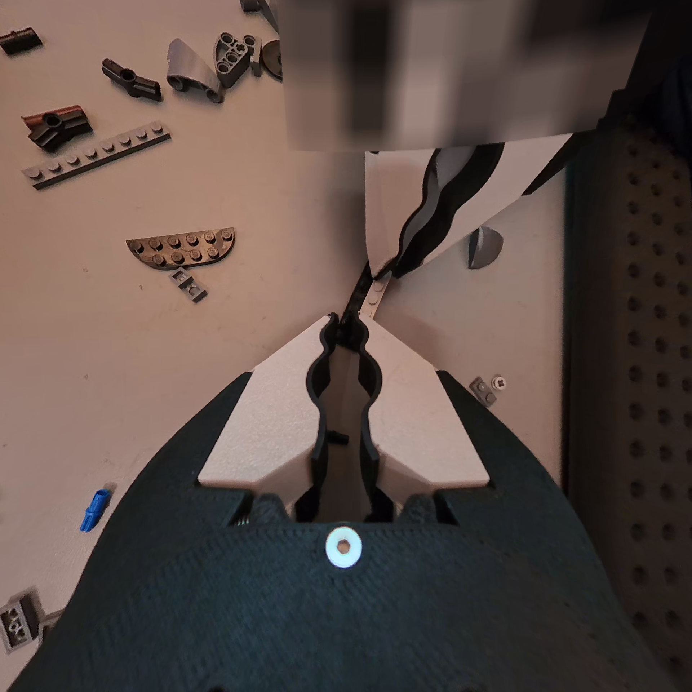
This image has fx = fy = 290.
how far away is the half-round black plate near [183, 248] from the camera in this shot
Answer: 14.1 cm
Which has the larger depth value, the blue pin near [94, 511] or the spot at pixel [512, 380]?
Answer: The spot at pixel [512, 380]
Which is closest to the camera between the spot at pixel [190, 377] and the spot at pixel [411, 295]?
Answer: The spot at pixel [190, 377]
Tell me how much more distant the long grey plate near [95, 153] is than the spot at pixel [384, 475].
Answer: 6.5 cm
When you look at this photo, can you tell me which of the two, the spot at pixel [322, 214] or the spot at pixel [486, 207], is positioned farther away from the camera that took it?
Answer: The spot at pixel [322, 214]
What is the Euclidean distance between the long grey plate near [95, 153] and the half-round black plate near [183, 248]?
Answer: 5.7 cm
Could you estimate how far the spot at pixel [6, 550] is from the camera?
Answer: 11.4 cm
